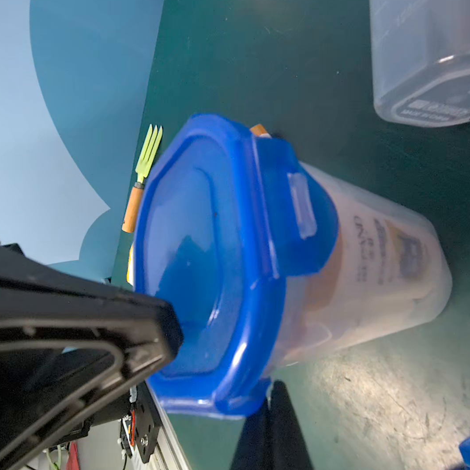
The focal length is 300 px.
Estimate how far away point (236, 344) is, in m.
0.073
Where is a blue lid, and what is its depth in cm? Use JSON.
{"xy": [237, 224], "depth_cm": 7.6}
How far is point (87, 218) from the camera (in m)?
0.657
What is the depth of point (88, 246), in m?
0.676
